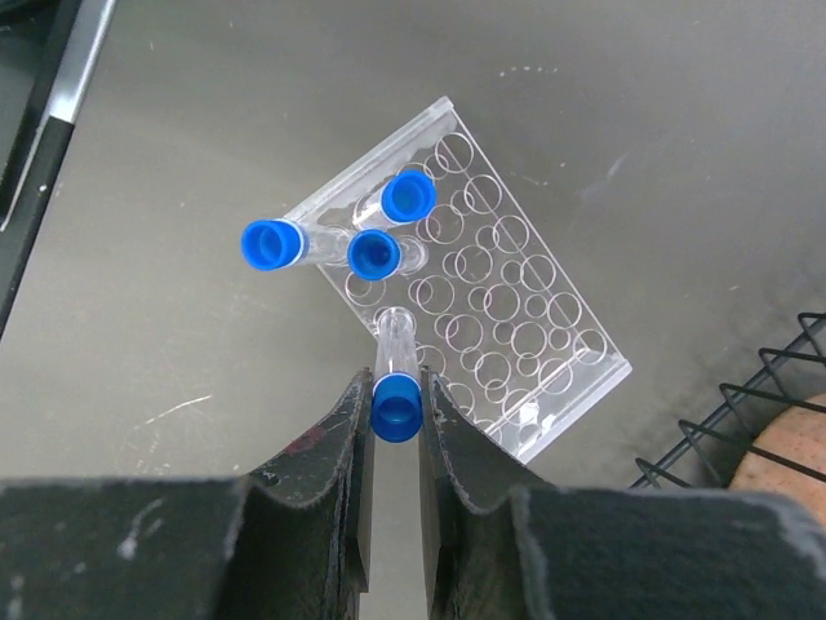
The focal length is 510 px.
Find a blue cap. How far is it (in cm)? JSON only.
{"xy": [396, 416], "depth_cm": 12.1}
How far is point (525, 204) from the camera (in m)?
0.23
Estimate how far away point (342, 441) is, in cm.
9.3
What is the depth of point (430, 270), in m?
0.22
